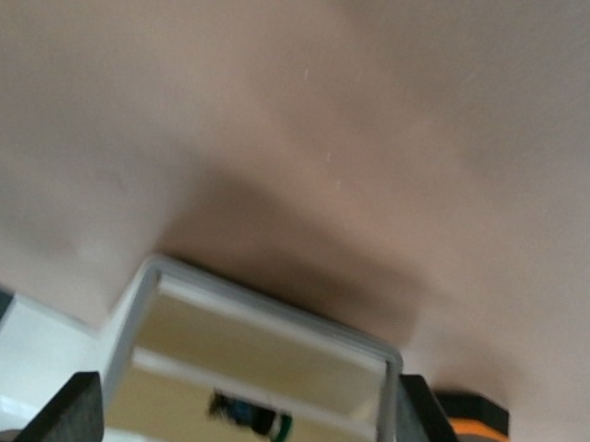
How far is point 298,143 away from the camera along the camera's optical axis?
0.269 metres

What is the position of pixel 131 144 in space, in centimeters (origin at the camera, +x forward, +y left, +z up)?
(31.4, 10.3, 4.8)

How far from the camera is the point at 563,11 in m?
0.169

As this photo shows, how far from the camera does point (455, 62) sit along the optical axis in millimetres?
198

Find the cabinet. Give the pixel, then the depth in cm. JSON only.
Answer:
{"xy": [252, 407], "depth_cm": 47.5}

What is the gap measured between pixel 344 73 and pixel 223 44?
55 millimetres

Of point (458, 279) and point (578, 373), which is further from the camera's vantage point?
point (578, 373)

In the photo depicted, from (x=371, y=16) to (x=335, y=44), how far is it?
0.021 metres

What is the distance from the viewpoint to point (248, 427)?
1.556 feet

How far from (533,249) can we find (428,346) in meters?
0.223

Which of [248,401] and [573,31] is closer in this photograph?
[573,31]

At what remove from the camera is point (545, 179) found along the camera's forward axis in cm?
24.5

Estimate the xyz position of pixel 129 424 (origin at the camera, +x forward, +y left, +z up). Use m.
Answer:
(0.415, 0.138, -0.169)

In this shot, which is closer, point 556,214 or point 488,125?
point 488,125

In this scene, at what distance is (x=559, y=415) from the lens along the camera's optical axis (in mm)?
585

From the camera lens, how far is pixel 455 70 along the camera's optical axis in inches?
7.96

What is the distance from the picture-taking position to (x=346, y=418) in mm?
493

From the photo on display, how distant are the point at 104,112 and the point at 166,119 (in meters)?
0.041
